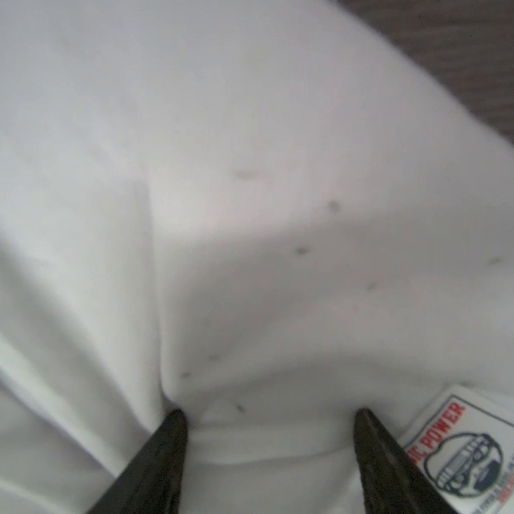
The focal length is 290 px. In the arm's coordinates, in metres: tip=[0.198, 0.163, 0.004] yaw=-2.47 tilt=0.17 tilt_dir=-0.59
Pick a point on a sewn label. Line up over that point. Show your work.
Sewn label: at (470, 449)
Where the gripper would land: (282, 422)
Offset right in the image ≈ 0.060 m
Offset up in the image ≈ -0.006 m
Image right, in the arm's axes = (cos(yaw), sin(yaw)) = (cos(-2.47), sin(-2.47)) = (-0.783, -0.622)
Image up, in the arm's axes = (-sin(yaw), cos(yaw)) = (0.622, -0.783)
Move = offset right * image right + offset up * image up = 0.060 * (-0.783, -0.622) + (-0.006) * (0.622, -0.783) = (-0.051, -0.033) m
Target = tip + move = (0.198, 0.163) + (-0.051, -0.033) = (0.147, 0.130) m
Length of the move = sqrt((-0.051)^2 + (-0.033)^2) = 0.061 m
Already lined up (within 0.02 m)? 0.061 >= 0.02, so no
